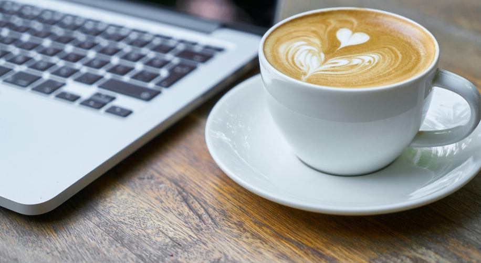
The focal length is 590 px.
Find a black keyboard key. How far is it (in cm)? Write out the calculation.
Pixel: (129, 89)
Edges: (102, 83), (157, 94)
Span in the image = sqrt((157 - 102)^2 + (94 - 83)^2) = 56 px
Real span: about 3.7 cm
Depth = focal length * real span / span in the image = 590 * 3.7 / 56 = 39.0 cm
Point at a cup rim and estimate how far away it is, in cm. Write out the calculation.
Pixel: (346, 89)
Edges: (260, 48), (438, 60)
Span in the image = sqrt((438 - 260)^2 + (60 - 48)^2) = 178 px
Real span: about 9.1 cm
Depth = focal length * real span / span in the image = 590 * 9.1 / 178 = 30.2 cm
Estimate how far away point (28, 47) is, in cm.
45.9
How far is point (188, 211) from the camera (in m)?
0.321
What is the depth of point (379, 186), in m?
0.323
